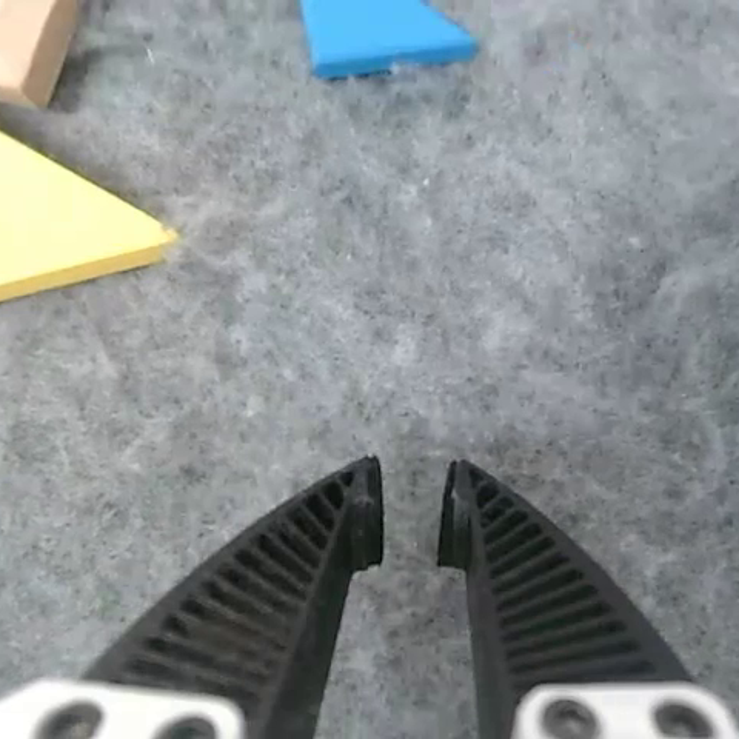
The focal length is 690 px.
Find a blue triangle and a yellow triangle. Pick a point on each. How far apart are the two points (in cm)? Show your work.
Blue triangle: at (379, 34), depth ≈ 14.2 cm
Yellow triangle: at (10, 216), depth ≈ 13.4 cm
Offset across the image ≈ 8.1 cm
Depth offset = 14.2 - 13.4 = 0.8 cm
Straight-line distance = sqrt(offset across the image^2 + depth offset^2) = sqrt(8.1^2 + 0.8^2) = 8.1 cm
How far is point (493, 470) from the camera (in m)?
0.14
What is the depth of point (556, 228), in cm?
14.8
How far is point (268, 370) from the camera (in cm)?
14.0
